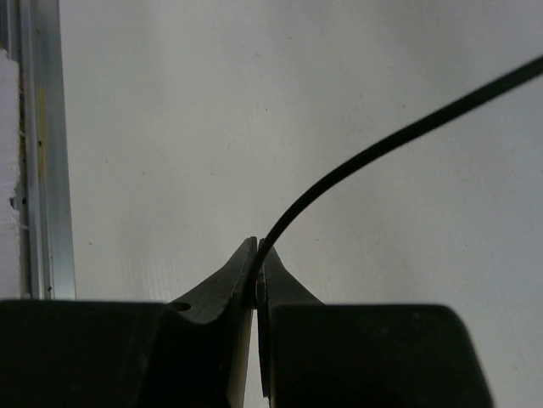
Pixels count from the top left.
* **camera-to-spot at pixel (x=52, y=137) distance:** 329 millimeters.
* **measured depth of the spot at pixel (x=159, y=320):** 34 millimeters.
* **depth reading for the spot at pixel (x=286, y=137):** 340 millimeters.
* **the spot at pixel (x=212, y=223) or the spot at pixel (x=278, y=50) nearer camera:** The spot at pixel (x=212, y=223).
